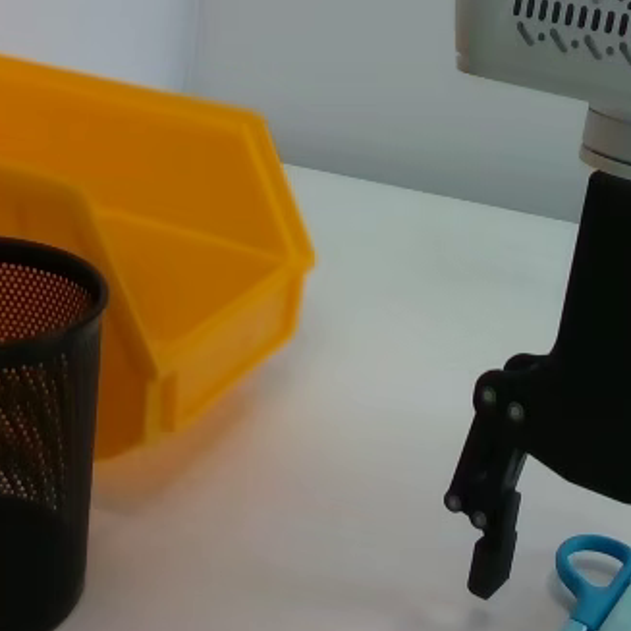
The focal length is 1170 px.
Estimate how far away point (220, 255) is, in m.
0.523
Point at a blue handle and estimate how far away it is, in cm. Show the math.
Pixel: (597, 603)
Endpoints: (555, 554), (621, 595)
Span in pixels = √((621 - 555)² + (595 - 554)²) = 78 px
Real span ≈ 2.7 cm
Distance from the camera = focal length × real span / span in pixels = 1170 × 2.7 / 78 = 40.5 cm
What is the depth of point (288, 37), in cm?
88.0
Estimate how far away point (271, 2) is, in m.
0.874
